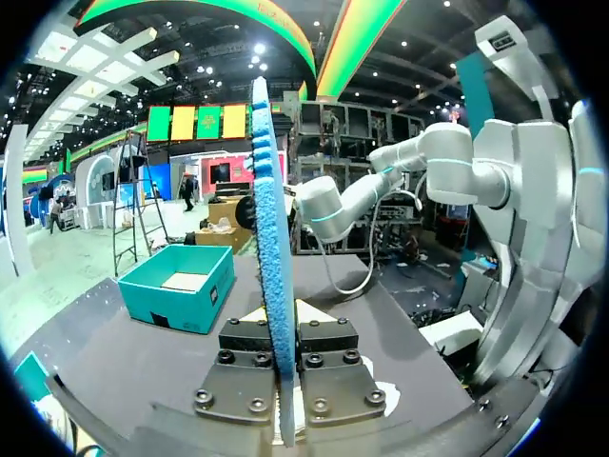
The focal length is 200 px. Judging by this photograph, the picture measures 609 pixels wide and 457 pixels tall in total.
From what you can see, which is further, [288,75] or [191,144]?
[191,144]

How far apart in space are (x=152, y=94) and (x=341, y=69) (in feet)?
19.53

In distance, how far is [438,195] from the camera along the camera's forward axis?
1.207 ft

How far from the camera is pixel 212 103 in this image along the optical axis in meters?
5.61

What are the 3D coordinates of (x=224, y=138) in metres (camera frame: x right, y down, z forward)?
(-2.456, -2.973, 5.930)

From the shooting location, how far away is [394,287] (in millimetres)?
2070

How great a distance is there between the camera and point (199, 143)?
233.53 inches

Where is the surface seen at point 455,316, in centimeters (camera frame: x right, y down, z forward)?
(82.2, 46.3, 73.4)

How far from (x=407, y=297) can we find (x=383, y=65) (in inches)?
203.36

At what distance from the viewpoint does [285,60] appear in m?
4.01

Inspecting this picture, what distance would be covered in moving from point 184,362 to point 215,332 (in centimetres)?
14.0

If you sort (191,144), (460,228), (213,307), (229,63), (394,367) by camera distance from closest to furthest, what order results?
(394,367) < (213,307) < (460,228) < (229,63) < (191,144)

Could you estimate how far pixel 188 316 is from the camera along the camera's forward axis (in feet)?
1.45

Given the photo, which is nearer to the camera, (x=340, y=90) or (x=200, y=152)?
(x=340, y=90)

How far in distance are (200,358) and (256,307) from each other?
268 millimetres

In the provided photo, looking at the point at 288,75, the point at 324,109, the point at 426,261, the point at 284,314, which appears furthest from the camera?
the point at 288,75

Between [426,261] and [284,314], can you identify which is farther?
[426,261]

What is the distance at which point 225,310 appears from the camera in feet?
1.91

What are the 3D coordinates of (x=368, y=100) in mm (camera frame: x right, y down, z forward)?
(2204, -3964, 5082)

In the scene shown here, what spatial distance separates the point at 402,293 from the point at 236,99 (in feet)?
23.23

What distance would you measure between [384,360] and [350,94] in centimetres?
658.3

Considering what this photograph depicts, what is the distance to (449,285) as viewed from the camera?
1.96 m

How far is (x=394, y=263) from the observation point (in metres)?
2.70
